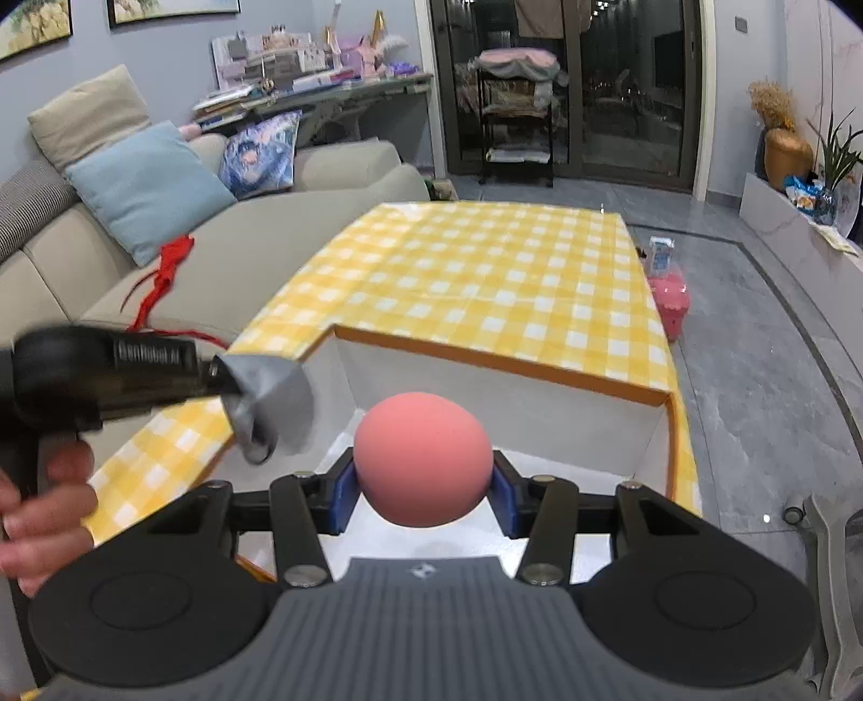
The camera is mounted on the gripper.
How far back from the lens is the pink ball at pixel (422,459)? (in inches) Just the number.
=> 4.3
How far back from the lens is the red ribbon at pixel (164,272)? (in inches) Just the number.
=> 28.9
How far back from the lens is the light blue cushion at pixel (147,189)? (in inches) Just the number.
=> 33.5
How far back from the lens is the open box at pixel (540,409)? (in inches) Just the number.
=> 12.2
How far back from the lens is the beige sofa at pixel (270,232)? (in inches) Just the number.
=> 34.4
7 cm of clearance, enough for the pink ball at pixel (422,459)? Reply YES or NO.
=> YES
